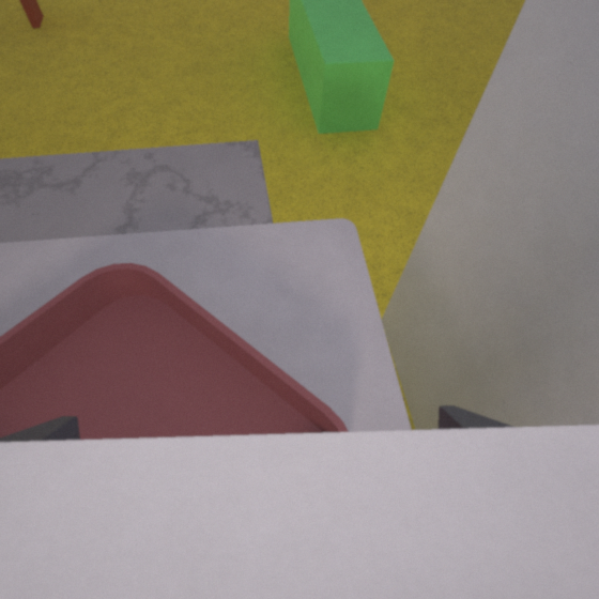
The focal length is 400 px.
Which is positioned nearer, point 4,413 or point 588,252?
point 4,413

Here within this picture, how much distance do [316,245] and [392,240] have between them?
94.9 cm

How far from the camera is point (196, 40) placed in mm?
2019

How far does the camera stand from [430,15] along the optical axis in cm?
227.0

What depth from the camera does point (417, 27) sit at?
2.19m

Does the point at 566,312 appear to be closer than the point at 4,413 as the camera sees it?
No

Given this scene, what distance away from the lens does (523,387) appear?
1.966ft

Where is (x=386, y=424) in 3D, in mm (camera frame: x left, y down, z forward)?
(-83, 119, 383)

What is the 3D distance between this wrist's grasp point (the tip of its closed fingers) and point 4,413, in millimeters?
364

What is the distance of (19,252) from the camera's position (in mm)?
469

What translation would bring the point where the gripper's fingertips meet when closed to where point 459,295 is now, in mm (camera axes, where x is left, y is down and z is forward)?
(-311, -46, 626)

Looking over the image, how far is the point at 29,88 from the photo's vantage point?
174.8cm

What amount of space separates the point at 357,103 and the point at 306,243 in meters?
1.31

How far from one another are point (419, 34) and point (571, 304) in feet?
7.24

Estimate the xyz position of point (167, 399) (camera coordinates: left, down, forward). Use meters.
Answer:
(0.126, 0.096, 0.383)

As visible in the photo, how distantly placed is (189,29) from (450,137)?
1.45 m

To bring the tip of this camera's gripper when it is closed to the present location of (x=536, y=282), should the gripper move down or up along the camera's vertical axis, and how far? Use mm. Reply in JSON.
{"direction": "up", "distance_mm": 62}

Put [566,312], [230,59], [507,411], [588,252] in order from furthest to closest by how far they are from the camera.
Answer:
1. [230,59]
2. [507,411]
3. [566,312]
4. [588,252]

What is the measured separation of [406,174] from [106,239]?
1325 mm

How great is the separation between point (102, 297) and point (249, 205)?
21.4cm

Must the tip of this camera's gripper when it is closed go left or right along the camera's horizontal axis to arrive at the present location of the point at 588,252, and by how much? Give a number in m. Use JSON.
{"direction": "right", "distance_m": 0.342}

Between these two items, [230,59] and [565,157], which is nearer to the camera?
[565,157]

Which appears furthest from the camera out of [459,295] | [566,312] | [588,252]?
[459,295]

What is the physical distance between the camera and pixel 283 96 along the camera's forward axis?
179.7 cm

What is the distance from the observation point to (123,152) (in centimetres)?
56.8

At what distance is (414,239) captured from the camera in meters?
1.39

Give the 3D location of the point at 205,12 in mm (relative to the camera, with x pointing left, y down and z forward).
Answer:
(508, -1558, 2175)
